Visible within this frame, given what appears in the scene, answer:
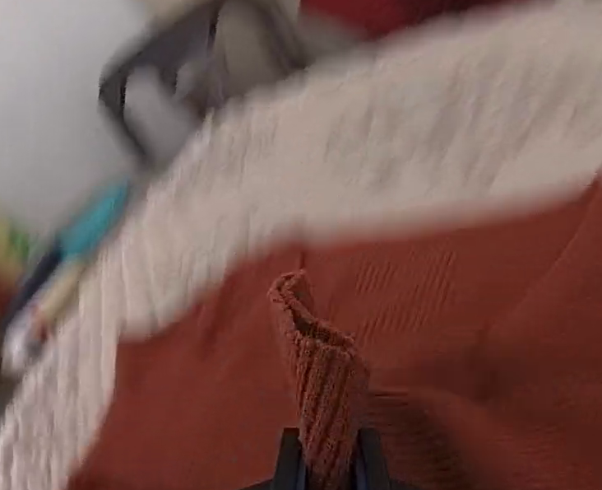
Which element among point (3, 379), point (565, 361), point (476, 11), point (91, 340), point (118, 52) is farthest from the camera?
point (118, 52)

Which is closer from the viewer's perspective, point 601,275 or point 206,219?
point 601,275

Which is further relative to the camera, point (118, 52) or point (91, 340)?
point (118, 52)

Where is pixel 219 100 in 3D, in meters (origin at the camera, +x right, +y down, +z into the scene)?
(-0.137, -0.245, 0.818)

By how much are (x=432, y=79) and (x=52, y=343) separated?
38.6cm

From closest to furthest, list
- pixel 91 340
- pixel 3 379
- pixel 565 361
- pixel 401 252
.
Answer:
pixel 565 361 → pixel 401 252 → pixel 91 340 → pixel 3 379

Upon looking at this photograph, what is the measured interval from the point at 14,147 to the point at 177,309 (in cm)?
69.6

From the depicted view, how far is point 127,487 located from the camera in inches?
8.12

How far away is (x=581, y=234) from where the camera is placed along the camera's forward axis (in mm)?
179

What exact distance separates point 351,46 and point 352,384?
29.41 inches

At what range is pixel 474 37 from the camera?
409 millimetres

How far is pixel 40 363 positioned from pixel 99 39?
0.823 meters

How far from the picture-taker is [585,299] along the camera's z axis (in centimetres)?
15.6

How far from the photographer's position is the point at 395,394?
0.161m

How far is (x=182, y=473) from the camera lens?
0.193 metres

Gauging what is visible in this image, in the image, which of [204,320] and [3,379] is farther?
[3,379]

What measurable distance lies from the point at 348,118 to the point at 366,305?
0.233 m

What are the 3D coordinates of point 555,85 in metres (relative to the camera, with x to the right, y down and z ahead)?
(0.158, -0.107, 0.282)

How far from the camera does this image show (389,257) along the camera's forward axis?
0.242 meters

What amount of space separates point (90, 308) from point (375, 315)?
28.5cm

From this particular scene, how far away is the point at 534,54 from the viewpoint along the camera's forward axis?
0.327 meters

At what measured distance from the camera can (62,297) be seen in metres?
0.477

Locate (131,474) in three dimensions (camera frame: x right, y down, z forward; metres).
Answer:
(-0.081, 0.105, 0.211)
